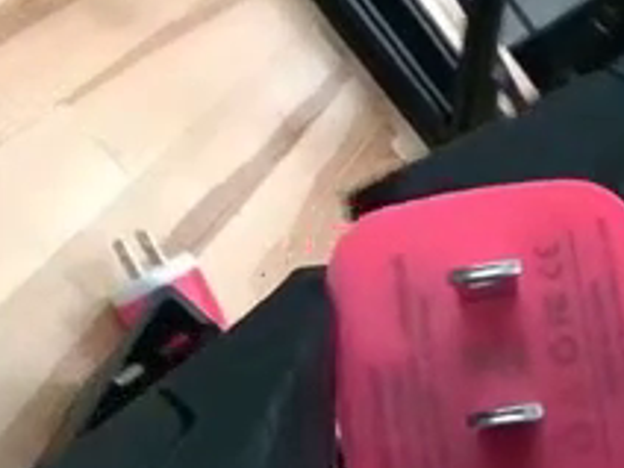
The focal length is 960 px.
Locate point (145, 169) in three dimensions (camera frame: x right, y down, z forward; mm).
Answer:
(-71, -29, 422)

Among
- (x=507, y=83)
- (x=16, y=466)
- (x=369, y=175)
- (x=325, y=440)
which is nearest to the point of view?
(x=325, y=440)

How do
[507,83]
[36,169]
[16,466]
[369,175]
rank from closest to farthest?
[16,466]
[36,169]
[369,175]
[507,83]

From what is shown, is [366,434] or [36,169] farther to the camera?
[36,169]

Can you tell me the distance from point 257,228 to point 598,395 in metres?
0.369

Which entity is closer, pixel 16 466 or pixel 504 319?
pixel 504 319

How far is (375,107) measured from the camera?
1.862 ft

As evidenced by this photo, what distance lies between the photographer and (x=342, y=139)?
53.0 cm

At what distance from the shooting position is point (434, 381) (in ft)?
0.316

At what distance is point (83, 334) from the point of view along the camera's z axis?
1.211ft

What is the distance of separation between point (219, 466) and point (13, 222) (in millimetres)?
317

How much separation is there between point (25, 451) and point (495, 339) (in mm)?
273

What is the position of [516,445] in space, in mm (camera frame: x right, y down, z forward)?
(20, 21, 94)

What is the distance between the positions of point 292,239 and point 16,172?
5.62 inches

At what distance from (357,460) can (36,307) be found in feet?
0.925

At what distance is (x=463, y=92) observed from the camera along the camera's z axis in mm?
566

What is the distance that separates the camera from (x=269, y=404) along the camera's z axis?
0.076 meters

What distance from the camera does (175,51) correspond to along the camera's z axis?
1.522ft

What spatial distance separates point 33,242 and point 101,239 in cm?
3.0

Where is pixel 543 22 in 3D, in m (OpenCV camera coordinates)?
(0.254, -0.232, 1.016)

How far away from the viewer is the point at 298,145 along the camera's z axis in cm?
50.2

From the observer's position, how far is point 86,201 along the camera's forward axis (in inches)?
15.49

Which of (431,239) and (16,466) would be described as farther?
(16,466)
